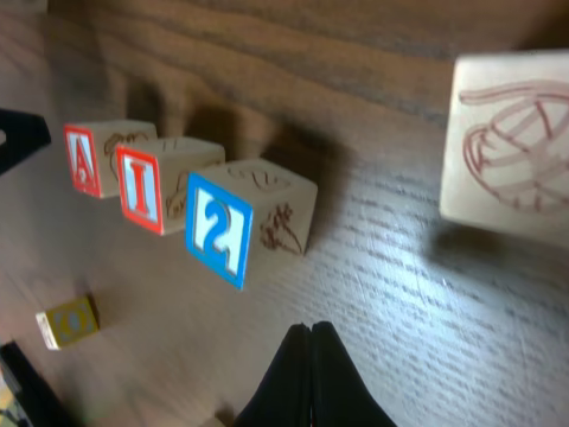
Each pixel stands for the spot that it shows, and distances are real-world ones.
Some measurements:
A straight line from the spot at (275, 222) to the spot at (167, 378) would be 178mm long.
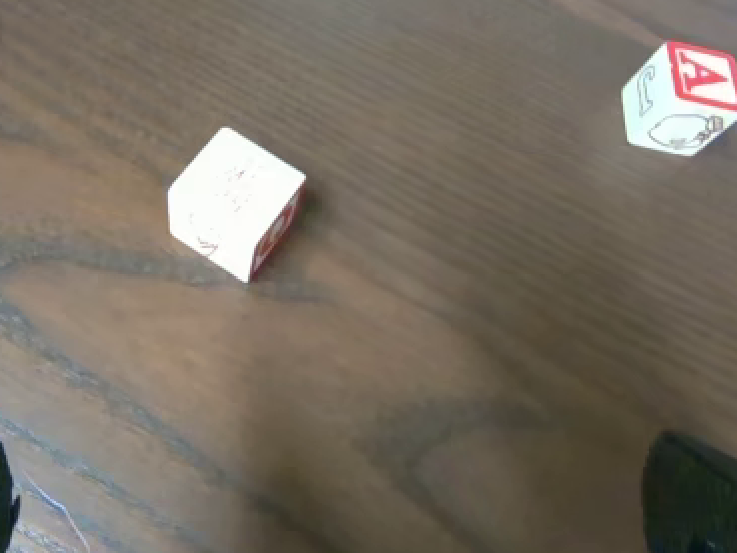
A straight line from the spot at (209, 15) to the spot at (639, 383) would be 206mm long.
